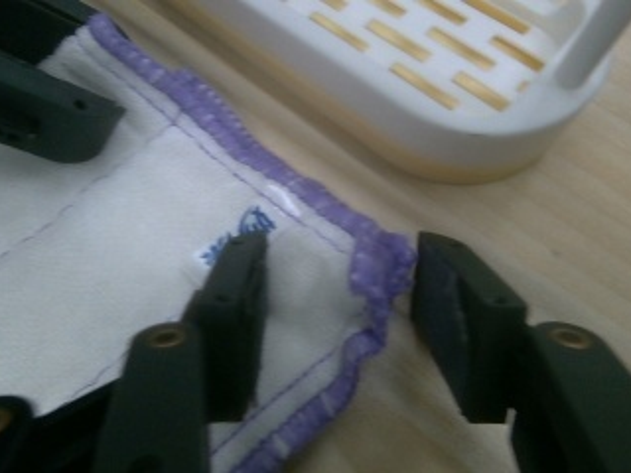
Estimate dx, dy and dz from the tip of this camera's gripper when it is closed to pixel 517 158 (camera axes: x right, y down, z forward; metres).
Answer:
(0.048, -0.027, 0.000)

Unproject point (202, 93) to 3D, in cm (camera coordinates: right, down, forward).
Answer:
(-3.1, -3.9, 11.6)

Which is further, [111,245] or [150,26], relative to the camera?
[150,26]

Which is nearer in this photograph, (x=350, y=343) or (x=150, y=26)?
(x=350, y=343)

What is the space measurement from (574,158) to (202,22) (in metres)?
0.13

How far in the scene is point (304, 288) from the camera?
3.64 inches

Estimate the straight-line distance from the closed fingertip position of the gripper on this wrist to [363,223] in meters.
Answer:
0.02

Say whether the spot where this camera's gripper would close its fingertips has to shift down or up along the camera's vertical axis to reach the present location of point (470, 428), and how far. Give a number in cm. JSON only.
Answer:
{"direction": "down", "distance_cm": 3.9}

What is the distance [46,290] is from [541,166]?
0.14 meters

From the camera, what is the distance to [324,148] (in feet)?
0.43

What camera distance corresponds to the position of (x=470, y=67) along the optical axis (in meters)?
0.12

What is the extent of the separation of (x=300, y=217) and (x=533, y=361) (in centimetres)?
5.3

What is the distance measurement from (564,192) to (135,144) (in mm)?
122

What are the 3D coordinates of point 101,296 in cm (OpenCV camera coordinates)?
(-4.9, 1.4, 9.6)

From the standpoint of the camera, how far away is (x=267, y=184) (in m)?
0.10

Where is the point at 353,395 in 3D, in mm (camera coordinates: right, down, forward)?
(9, 39, 105)

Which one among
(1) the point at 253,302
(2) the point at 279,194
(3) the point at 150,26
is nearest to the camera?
(1) the point at 253,302

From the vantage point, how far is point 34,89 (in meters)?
0.10

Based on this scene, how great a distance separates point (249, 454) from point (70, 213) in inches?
3.40

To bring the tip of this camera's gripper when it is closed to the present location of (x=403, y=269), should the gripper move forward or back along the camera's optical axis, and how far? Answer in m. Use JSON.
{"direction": "back", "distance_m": 0.020}

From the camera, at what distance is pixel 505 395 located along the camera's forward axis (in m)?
0.07

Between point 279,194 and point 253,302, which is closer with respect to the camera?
point 253,302

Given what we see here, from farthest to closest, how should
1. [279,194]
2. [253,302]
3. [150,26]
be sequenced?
1. [150,26]
2. [279,194]
3. [253,302]

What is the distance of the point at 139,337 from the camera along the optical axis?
0.07 meters

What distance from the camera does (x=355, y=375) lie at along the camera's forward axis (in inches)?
4.12

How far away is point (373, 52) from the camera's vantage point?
0.13m

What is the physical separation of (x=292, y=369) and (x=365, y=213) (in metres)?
0.05
